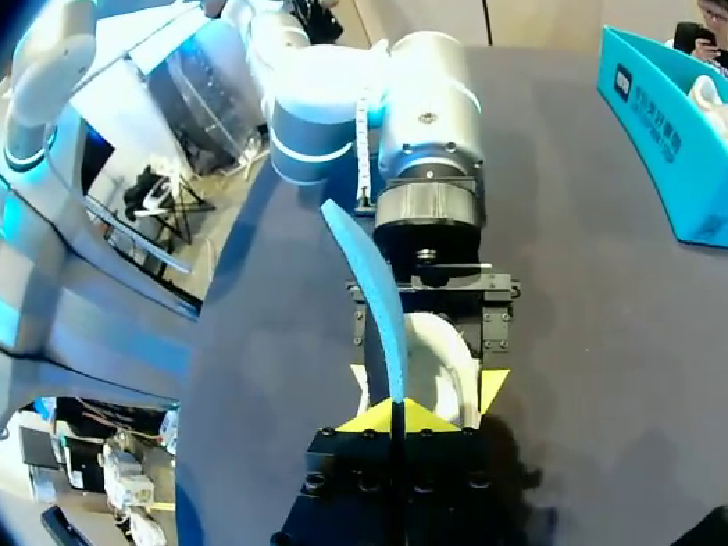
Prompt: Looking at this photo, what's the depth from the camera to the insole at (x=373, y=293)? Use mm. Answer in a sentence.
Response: The insole at (x=373, y=293) has a depth from the camera of 98 millimeters.

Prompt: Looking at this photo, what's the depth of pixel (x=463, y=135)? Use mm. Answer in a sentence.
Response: Pixel (x=463, y=135) has a depth from the camera of 208 millimeters.

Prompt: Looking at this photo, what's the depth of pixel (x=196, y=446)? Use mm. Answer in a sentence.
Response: Pixel (x=196, y=446) has a depth from the camera of 297 millimeters.

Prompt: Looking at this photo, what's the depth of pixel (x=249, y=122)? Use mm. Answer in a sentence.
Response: Pixel (x=249, y=122) has a depth from the camera of 2088 millimeters.

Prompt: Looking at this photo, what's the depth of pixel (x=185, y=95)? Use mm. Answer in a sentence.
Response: Pixel (x=185, y=95) has a depth from the camera of 1626 millimeters.

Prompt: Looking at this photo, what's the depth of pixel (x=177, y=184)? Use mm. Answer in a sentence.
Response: Pixel (x=177, y=184) has a depth from the camera of 1751 millimeters.

